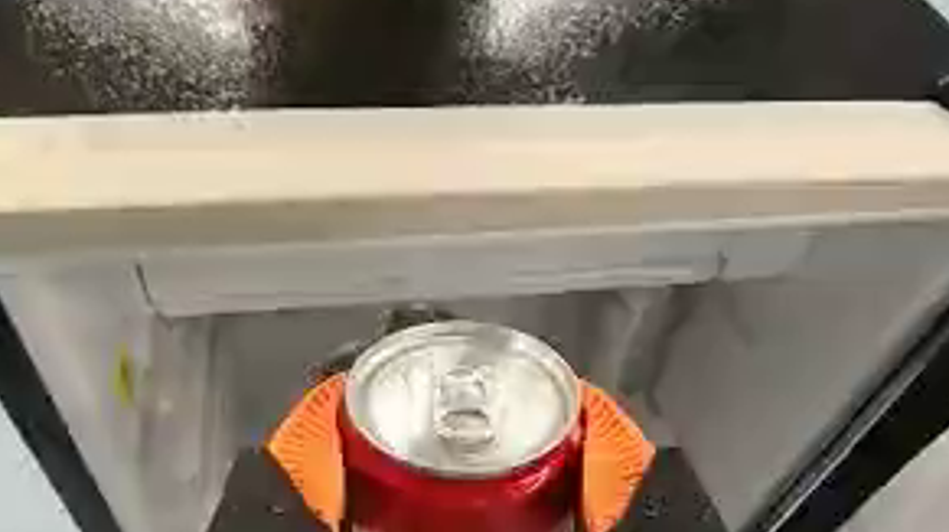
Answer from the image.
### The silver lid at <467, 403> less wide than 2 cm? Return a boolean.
False

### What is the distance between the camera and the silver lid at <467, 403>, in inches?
6.9 in.

